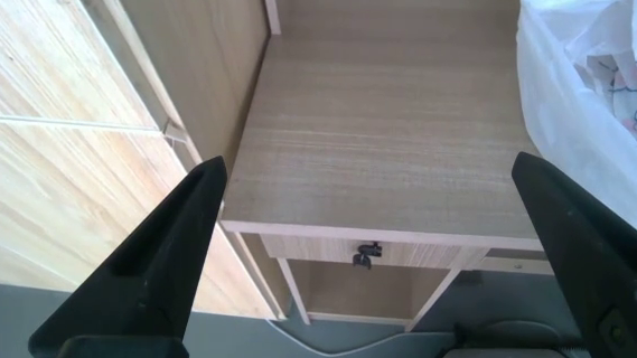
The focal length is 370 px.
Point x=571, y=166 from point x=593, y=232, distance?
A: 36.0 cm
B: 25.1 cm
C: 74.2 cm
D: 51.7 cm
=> A
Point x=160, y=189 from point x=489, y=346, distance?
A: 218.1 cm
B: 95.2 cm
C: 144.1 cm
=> B
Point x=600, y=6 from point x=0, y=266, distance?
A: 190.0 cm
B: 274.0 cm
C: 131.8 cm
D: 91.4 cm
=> C
